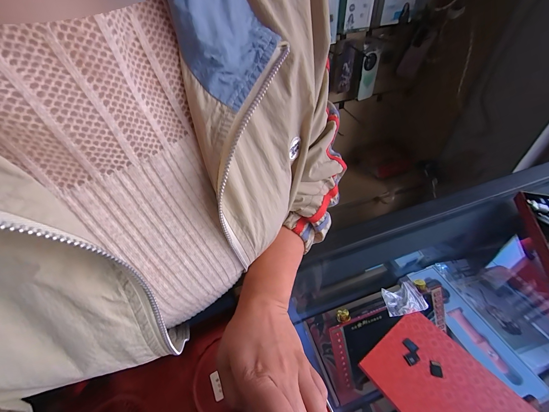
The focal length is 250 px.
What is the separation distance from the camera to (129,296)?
14.8 centimetres

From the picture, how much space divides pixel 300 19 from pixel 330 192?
0.202m

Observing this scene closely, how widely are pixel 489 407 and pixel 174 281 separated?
0.333 m

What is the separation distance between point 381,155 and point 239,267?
107.2cm

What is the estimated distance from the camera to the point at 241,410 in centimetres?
22.2

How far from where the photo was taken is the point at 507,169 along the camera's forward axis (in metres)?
0.821

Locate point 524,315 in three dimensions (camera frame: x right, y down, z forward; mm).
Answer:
(547, 240, 542)

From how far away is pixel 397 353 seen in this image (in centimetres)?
28.8

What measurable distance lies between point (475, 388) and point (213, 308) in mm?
306

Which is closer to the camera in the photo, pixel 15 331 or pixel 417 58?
pixel 15 331

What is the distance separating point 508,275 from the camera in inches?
22.71

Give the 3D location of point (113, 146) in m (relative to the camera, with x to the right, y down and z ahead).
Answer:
(-0.086, -0.032, 0.132)

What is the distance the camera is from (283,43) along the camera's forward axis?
166mm

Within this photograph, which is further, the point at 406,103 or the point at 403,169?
the point at 403,169

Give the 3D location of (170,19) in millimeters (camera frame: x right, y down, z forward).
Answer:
(-59, -106, 140)

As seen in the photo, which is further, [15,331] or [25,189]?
[15,331]

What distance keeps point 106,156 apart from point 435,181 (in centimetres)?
113.7

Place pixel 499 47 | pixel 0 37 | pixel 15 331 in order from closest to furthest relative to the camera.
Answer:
pixel 0 37 < pixel 15 331 < pixel 499 47

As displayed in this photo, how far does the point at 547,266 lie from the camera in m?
0.349

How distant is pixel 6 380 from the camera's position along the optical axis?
128 millimetres

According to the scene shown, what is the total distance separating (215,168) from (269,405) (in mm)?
180

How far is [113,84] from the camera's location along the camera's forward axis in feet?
0.408

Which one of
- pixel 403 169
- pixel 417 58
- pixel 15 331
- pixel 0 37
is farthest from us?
pixel 403 169
